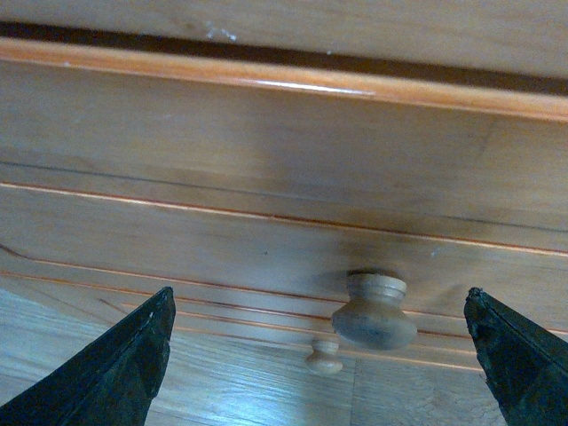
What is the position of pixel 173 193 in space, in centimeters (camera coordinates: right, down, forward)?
(-2.5, -0.5, 7.8)

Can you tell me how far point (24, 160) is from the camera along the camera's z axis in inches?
2.92

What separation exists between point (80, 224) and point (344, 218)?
0.07m

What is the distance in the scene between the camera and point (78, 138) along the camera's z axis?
0.07m

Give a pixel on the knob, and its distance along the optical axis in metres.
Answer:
(374, 311), 0.098 metres

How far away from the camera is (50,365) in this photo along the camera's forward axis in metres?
0.40

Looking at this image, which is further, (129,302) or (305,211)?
(129,302)

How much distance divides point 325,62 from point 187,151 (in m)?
0.03

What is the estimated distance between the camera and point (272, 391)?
1.282 ft

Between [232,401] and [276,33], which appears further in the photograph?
[232,401]

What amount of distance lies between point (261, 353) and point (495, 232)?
0.37m

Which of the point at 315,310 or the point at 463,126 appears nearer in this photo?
the point at 463,126

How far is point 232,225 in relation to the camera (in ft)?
0.29

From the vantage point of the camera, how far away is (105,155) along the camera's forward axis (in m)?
0.07

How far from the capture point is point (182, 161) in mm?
67

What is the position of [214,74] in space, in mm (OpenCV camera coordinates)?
(-10, -21, 51)

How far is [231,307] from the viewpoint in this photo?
0.548 ft

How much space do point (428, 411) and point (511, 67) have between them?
42.9 centimetres
